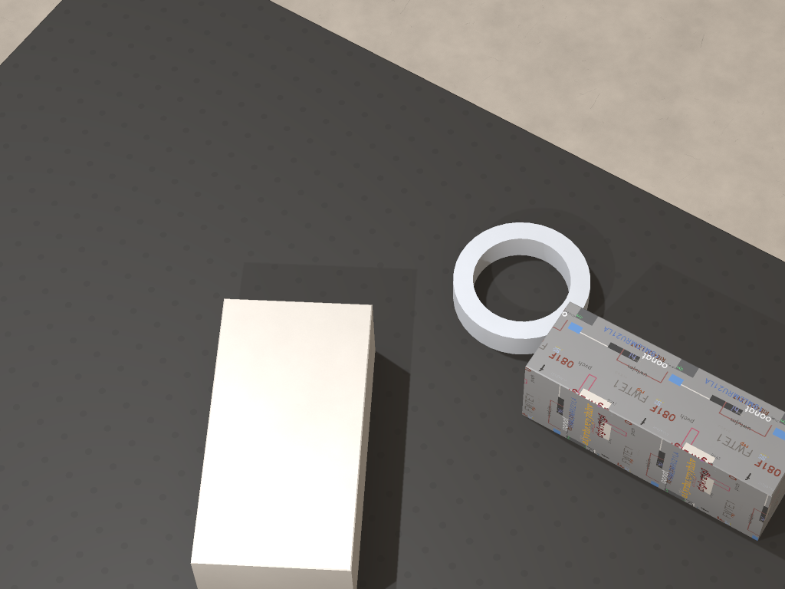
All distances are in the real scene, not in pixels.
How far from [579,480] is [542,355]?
0.103 metres

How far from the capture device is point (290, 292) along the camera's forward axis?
5.056 ft

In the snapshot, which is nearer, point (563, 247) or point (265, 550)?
point (265, 550)

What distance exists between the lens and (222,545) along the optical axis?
135.3 centimetres

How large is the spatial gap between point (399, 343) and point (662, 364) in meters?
0.216

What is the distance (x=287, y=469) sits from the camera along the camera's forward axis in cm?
138.3

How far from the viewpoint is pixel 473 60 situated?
268.1 centimetres

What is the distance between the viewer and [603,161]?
101.86 inches

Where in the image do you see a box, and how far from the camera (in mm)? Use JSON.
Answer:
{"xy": [659, 419], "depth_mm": 1390}

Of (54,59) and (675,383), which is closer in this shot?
(675,383)

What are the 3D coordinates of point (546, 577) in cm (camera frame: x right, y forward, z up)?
(11.2, 141.0, -20.4)

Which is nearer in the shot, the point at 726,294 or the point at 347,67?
the point at 726,294

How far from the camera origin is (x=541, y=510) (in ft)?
4.716

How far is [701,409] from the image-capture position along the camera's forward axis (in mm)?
1393

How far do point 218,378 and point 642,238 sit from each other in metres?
0.370

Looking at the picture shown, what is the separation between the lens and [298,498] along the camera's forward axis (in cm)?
137.1

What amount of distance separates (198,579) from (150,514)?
9.2 centimetres

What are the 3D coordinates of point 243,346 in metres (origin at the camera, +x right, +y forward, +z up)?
(-0.110, 1.436, -0.038)
